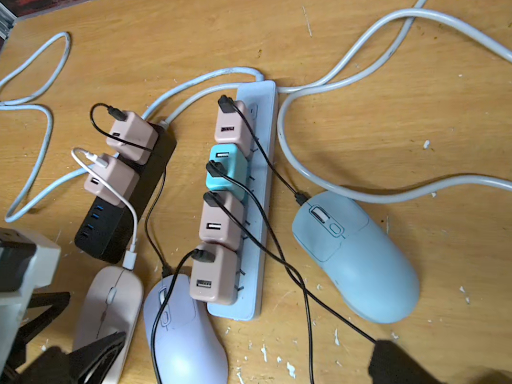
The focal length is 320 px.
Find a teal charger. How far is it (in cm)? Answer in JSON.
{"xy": [223, 153], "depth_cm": 28.8}
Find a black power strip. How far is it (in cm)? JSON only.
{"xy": [106, 231], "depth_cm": 35.3}
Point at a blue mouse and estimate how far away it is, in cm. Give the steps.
Position in the image: (338, 235)
Edges: (330, 279), (386, 236)
Apparent size = √((386 - 330)² + (279 - 236)²) = 71 px
Real size ≈ 5.3 cm
Distance = focal length · real size / apparent size = 320 · 5.3 / 71 = 23.9 cm
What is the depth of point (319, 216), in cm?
27.8
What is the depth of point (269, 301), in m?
0.29
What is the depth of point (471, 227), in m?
0.26
